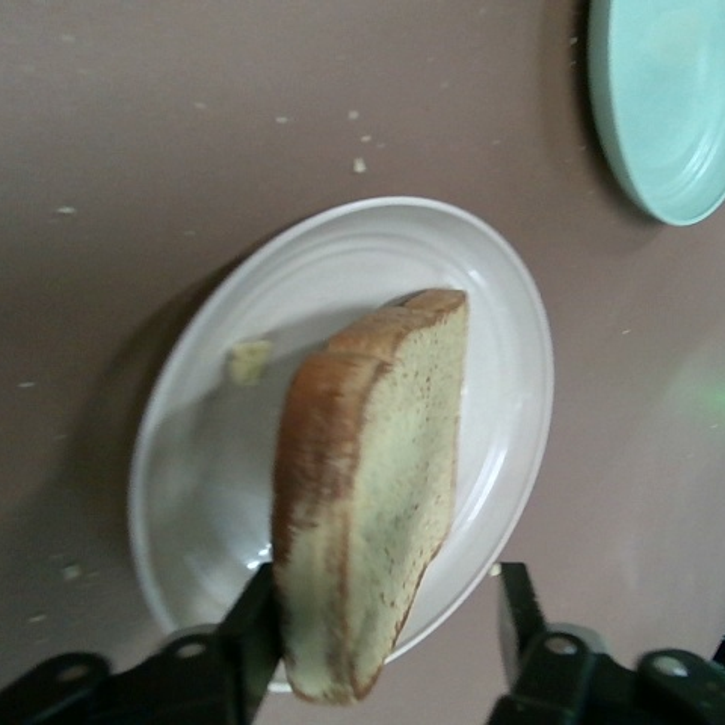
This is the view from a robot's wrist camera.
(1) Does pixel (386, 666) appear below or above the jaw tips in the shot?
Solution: below
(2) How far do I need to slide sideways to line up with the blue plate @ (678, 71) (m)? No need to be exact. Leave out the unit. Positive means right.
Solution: 0.16
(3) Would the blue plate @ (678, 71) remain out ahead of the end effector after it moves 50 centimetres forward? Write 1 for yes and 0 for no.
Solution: 0
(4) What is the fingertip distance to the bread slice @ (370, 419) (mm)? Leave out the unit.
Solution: 56
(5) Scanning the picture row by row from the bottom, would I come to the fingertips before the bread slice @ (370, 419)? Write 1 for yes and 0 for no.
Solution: 1
